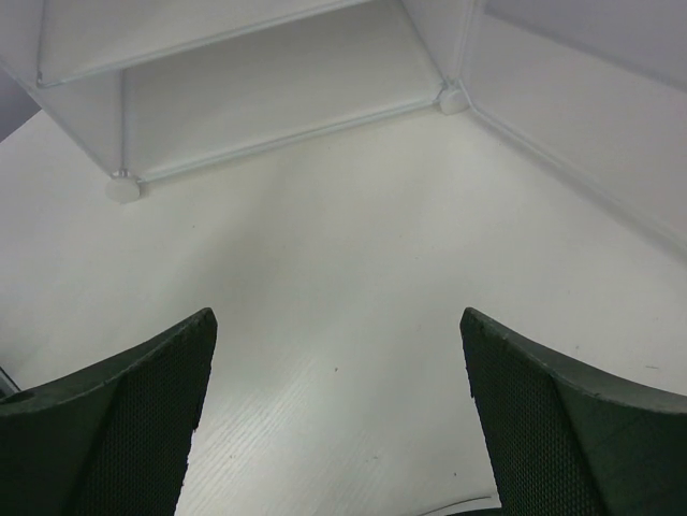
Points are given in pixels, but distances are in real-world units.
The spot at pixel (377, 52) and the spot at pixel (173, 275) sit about 37 cm from each other.
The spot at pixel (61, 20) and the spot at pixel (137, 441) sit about 46 cm from each other.
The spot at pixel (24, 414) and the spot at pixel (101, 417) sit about 2 cm from each other.
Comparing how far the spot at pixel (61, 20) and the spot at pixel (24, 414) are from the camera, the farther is the spot at pixel (61, 20).
